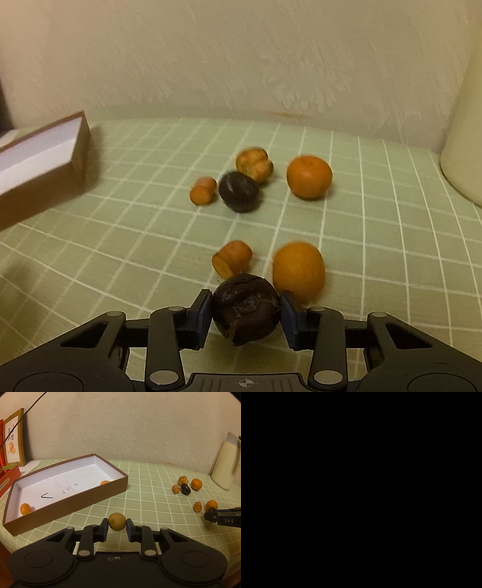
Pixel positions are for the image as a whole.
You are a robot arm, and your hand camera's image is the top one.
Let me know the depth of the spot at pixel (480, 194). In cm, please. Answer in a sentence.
The spot at pixel (480, 194) sits 24.4 centimeters from the camera.
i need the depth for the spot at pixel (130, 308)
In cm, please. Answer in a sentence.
The spot at pixel (130, 308) lies at roughly 18.3 centimeters from the camera.
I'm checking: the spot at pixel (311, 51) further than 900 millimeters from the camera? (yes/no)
no
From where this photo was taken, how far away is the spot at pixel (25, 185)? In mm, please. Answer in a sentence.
In camera coordinates, the spot at pixel (25, 185) has a depth of 252 millimeters.
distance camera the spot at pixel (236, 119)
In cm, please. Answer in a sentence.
The estimated depth of the spot at pixel (236, 119) from the camera is 45.2 centimeters.
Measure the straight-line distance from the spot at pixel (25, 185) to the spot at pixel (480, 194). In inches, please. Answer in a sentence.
The 3D distance between the spot at pixel (25, 185) and the spot at pixel (480, 194) comes to 20.9 inches.
